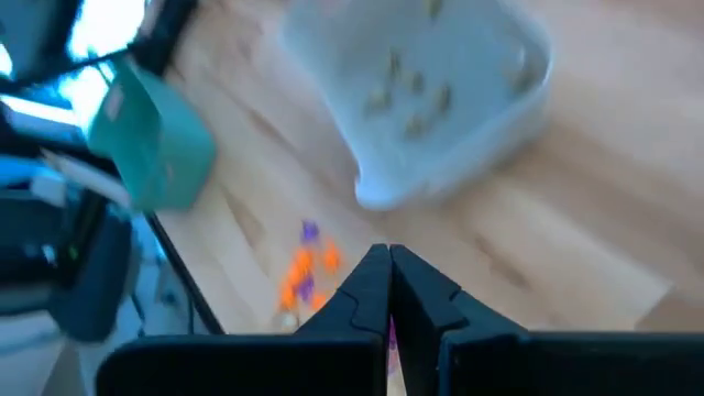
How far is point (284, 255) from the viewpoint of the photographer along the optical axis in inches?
14.80

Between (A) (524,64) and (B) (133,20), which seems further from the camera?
(B) (133,20)

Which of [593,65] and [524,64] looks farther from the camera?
[524,64]

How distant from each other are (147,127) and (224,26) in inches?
7.94

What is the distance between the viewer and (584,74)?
24.1cm

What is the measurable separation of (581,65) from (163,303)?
7.331 feet

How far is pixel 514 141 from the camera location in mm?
261

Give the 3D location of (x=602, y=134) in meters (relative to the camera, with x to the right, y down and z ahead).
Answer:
(0.160, -0.042, 0.231)

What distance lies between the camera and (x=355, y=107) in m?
0.34

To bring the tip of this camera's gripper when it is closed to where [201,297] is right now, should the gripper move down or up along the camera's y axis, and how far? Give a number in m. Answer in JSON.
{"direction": "down", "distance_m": 0.107}

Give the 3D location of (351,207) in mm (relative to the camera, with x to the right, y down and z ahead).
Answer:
(-6, 8, 336)

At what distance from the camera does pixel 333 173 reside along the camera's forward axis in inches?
13.84

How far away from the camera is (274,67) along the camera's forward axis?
421 millimetres

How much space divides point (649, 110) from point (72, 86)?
0.68 metres

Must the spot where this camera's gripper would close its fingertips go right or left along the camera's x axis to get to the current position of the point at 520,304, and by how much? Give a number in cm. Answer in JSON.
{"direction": "right", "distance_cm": 10.3}

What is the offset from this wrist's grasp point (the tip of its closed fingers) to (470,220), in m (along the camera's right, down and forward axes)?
(0.075, -0.002, 0.164)

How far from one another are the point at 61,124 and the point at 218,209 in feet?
0.99

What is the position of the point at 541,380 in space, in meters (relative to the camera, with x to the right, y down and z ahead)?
(0.018, 0.018, 0.035)

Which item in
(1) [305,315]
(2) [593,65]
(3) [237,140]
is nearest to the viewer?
(2) [593,65]

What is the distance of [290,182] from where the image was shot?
38.3cm

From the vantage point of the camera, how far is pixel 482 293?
262mm

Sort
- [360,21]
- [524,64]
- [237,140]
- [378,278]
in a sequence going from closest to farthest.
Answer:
[378,278]
[524,64]
[360,21]
[237,140]

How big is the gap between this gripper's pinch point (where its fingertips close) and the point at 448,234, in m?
0.18

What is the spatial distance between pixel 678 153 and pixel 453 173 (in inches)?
5.26

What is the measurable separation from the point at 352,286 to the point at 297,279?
0.30 meters

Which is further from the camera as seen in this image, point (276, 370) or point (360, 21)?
point (360, 21)

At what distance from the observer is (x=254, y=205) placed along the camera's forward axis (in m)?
0.41
